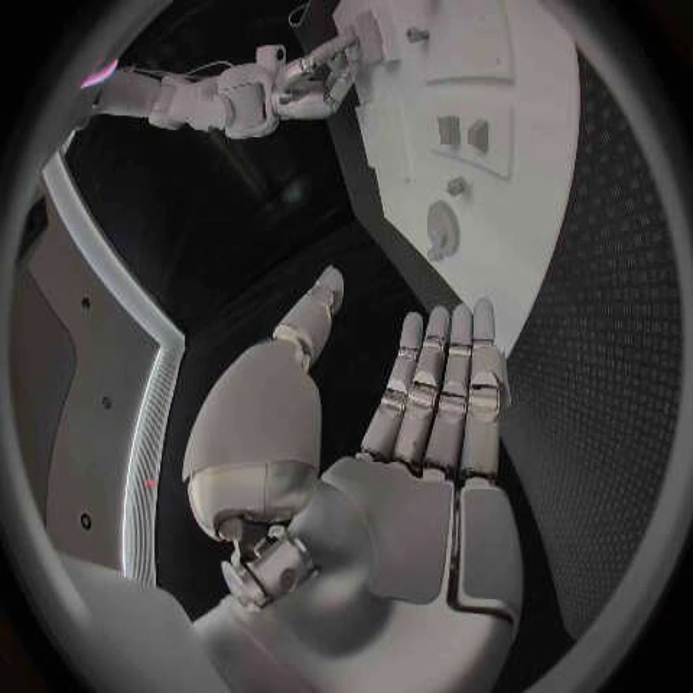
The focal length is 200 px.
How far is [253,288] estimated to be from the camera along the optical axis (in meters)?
1.676

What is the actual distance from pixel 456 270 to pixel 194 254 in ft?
5.708

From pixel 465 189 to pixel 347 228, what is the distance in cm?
150.1

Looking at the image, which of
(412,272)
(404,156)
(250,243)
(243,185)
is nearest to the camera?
(404,156)

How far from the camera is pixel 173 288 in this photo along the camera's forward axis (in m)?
1.308

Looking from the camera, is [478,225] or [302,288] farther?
[302,288]

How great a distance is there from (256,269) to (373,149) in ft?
5.025

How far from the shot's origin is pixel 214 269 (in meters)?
1.382

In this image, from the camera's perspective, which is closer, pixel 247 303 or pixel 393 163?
pixel 393 163

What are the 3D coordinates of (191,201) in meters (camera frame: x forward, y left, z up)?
(0.911, 1.037, 0.772)

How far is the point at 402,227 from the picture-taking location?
1.250 ft

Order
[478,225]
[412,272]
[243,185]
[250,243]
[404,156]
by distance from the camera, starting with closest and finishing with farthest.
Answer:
1. [478,225]
2. [404,156]
3. [412,272]
4. [243,185]
5. [250,243]

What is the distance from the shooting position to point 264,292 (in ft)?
5.149

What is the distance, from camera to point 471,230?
0.188 m

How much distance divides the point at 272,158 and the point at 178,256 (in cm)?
95.9

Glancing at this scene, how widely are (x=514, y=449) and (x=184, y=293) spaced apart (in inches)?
86.40

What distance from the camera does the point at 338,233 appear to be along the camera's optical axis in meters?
1.542

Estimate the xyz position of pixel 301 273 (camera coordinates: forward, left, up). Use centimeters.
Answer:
(149.5, 37.7, 47.0)

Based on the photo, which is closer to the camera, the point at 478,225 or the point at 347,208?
the point at 478,225

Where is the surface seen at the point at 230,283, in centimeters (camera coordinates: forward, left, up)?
(155.5, 106.7, 46.1)

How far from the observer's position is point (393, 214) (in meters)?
0.390

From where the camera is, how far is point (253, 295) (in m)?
1.622

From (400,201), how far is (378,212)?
16.3 centimetres
